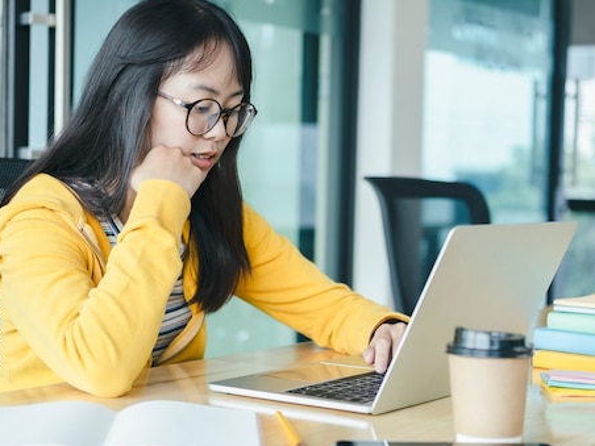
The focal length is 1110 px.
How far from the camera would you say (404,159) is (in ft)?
13.1

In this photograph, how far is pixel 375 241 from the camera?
3966mm

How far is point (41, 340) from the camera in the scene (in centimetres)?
128

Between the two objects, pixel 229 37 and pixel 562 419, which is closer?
pixel 562 419

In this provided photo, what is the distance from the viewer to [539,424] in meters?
1.12

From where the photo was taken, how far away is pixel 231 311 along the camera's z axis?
3.59 m

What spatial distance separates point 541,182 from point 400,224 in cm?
312

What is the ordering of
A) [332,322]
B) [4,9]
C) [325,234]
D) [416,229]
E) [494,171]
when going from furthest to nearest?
[494,171], [325,234], [4,9], [416,229], [332,322]

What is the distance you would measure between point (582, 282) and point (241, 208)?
411 cm

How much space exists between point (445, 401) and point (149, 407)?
1.21 ft

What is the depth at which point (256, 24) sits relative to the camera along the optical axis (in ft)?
11.9

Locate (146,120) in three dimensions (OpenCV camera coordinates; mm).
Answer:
(-213, -145, 1571)

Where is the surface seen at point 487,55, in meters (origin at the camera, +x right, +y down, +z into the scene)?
(0.81, -0.71, 4.68)

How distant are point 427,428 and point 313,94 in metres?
2.92

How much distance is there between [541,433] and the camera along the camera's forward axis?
108 centimetres

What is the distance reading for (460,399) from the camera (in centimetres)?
95

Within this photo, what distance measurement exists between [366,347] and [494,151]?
337 cm

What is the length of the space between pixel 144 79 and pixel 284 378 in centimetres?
51

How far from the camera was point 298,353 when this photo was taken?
1607 mm

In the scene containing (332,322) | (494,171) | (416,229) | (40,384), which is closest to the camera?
(40,384)

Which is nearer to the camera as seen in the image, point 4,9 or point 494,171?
point 4,9

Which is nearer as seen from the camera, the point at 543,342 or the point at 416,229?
the point at 543,342

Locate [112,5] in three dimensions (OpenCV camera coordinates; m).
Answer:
(-0.52, -0.61, 3.10)
